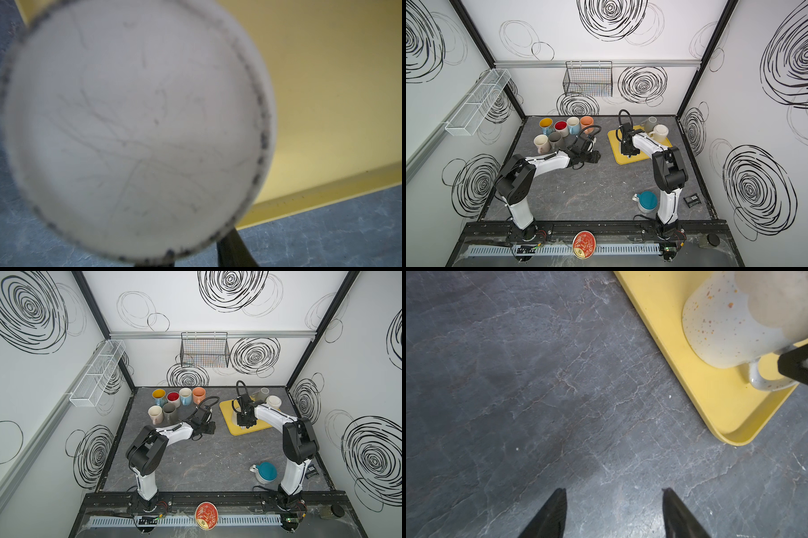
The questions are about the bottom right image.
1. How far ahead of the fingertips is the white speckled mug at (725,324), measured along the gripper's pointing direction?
10.2 centimetres
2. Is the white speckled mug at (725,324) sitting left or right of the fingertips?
right
